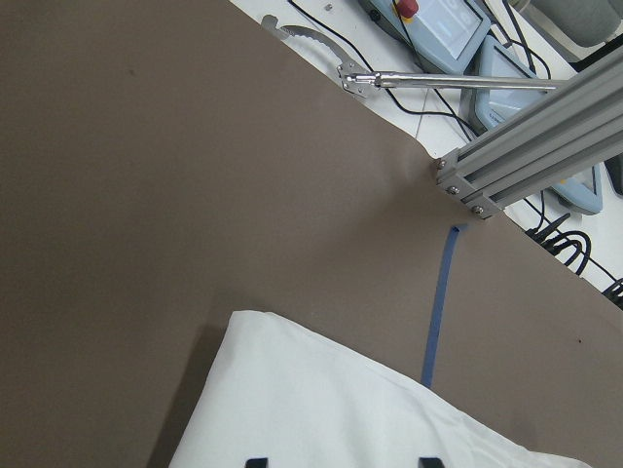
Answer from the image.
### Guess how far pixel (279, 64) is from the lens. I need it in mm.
361 millimeters

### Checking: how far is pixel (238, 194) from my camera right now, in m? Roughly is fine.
0.30 meters

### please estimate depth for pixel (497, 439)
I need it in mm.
320 millimeters

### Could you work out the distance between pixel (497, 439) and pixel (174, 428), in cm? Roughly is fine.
23 centimeters

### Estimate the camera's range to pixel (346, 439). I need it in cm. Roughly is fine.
27 centimeters

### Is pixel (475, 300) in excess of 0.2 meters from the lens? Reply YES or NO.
YES

